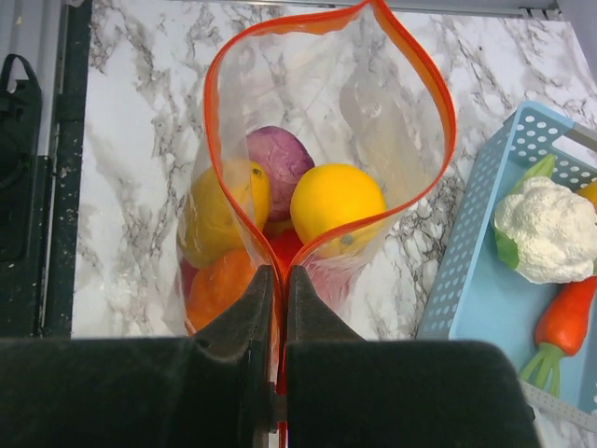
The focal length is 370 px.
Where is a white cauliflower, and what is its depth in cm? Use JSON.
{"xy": [548, 219], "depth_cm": 36.0}
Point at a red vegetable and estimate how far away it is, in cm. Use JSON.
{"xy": [562, 327], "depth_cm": 37.6}
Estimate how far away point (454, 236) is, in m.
0.41
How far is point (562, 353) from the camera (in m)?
0.37
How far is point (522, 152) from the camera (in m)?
0.45
